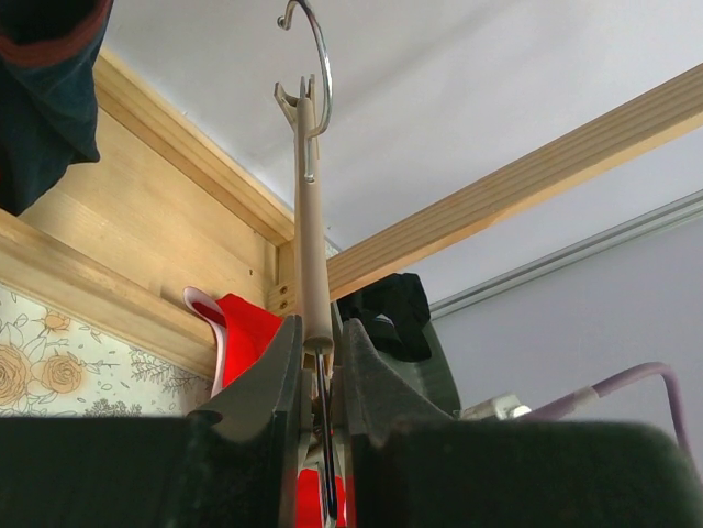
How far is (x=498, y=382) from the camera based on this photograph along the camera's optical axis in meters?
0.93

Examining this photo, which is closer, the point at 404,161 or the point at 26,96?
the point at 26,96

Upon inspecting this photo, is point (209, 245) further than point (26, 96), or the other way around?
point (209, 245)

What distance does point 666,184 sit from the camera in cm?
83.6

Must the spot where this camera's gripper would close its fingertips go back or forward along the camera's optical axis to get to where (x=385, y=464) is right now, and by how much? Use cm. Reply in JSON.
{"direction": "back", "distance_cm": 10.5}

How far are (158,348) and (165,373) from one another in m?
0.03

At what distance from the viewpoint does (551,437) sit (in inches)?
1.35

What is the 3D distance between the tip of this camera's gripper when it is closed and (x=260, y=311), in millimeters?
324

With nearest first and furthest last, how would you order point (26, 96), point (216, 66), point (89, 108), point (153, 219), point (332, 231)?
point (26, 96) < point (89, 108) < point (153, 219) < point (216, 66) < point (332, 231)

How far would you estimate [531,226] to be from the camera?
886mm

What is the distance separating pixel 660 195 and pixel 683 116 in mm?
571

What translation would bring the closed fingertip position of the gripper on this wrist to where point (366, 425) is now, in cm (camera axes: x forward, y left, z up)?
(-7.8, -1.1, -0.3)

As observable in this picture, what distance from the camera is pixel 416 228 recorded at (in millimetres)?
471

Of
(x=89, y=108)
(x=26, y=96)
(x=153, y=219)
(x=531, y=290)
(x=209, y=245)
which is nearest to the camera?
(x=26, y=96)

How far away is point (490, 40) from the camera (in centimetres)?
58.0

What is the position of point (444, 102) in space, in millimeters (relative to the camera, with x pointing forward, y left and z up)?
(645, -125, 217)

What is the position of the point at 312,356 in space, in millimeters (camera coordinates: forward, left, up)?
(129, 11, -25)

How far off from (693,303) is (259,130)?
2.488 feet

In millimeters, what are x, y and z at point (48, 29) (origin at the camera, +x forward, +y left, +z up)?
(160, 106, 82)

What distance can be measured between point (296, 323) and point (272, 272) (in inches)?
18.21

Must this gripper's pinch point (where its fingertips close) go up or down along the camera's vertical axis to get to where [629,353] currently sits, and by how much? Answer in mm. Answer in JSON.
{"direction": "down", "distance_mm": 133}

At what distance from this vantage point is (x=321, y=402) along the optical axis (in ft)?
0.39

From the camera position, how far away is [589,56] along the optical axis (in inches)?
24.40

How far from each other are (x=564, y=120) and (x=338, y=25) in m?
0.36

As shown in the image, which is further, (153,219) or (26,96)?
(153,219)

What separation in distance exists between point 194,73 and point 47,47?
437mm

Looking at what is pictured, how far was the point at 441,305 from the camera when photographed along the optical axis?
1056 mm
